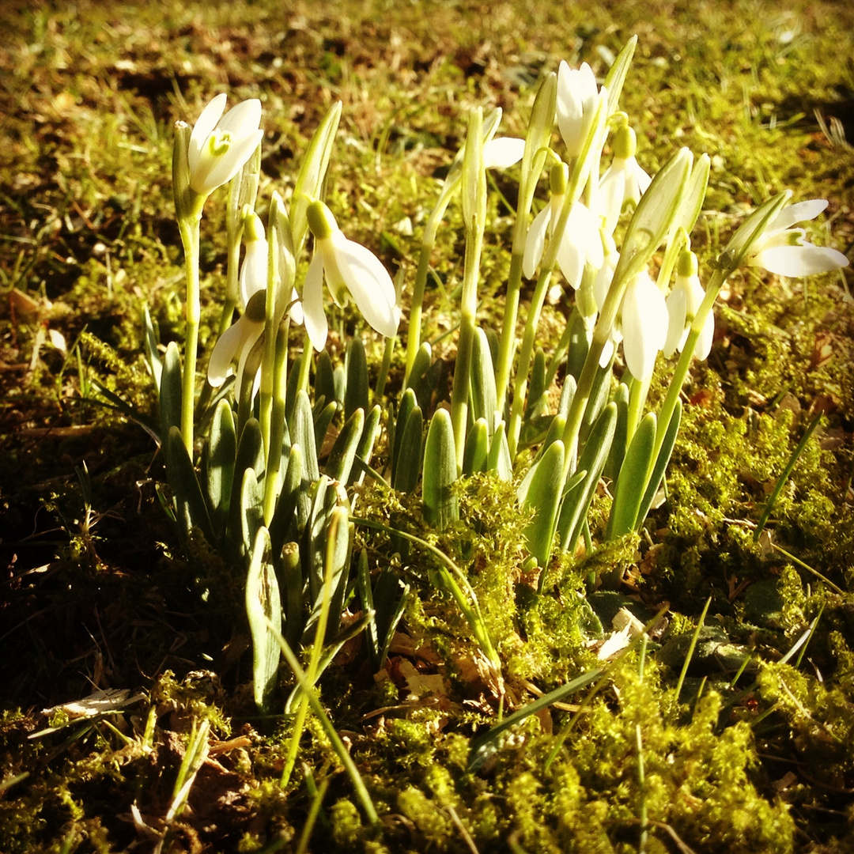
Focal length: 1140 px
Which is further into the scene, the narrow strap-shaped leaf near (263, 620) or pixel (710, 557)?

Pixel (710, 557)

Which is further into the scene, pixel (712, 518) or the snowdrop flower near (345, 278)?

Pixel (712, 518)

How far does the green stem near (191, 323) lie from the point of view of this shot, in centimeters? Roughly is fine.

25 centimeters

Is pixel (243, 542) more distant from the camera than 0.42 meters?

No

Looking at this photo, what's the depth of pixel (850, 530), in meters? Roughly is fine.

0.28 meters

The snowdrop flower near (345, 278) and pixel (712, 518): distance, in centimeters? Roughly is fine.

12 centimeters

